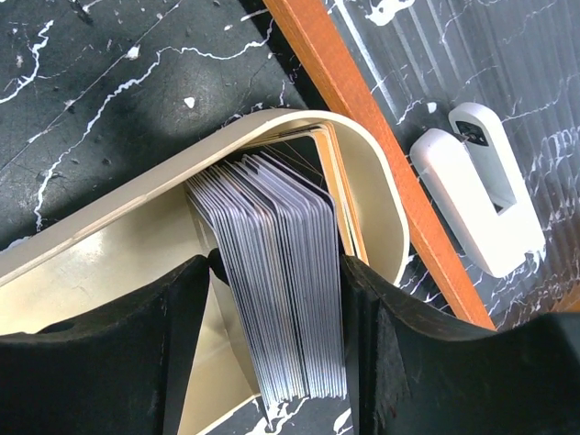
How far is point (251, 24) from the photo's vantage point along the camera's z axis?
149 mm

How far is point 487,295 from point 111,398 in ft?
0.88

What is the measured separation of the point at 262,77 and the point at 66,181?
0.298 ft

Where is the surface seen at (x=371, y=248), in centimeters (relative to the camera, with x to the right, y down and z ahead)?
(3.6, 1.4, 16.2)

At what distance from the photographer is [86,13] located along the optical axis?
129 millimetres

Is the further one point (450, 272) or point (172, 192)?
point (450, 272)

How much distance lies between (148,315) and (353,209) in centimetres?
9.3

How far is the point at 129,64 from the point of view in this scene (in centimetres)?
13.8

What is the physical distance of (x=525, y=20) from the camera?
197 millimetres

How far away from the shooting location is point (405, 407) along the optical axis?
7.1 cm

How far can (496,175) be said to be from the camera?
191 millimetres

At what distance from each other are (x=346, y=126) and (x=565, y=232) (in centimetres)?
24.2

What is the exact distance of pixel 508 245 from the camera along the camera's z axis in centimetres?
20.5

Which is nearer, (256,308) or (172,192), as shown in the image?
(256,308)

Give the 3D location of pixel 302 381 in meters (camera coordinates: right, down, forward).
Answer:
(0.005, 0.062, 0.137)

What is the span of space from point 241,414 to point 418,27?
23.3 centimetres

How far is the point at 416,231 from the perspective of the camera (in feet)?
0.60

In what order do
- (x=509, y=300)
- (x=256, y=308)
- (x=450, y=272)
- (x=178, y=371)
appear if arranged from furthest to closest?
(x=509, y=300) → (x=450, y=272) → (x=256, y=308) → (x=178, y=371)

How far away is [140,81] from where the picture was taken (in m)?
0.14

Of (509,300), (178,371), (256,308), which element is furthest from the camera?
(509,300)

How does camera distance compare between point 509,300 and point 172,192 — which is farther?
point 509,300

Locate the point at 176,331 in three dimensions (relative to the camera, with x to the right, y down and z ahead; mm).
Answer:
(-32, 32, 101)

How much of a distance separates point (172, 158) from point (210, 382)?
116 millimetres
